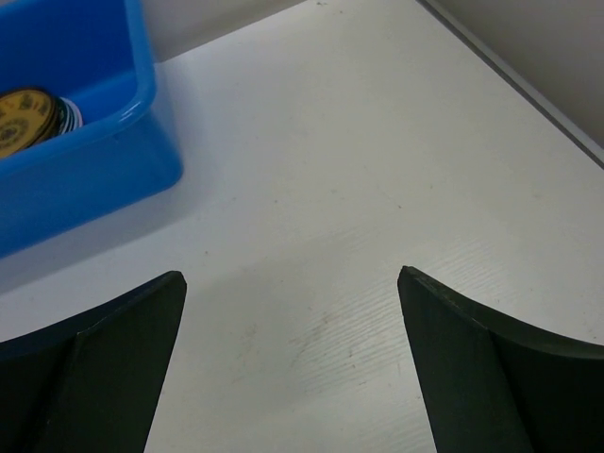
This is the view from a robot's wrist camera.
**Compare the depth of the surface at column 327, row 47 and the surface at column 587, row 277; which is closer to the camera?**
surface at column 587, row 277

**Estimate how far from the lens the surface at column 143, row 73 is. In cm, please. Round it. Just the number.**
33

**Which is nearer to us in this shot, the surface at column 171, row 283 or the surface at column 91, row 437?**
surface at column 91, row 437

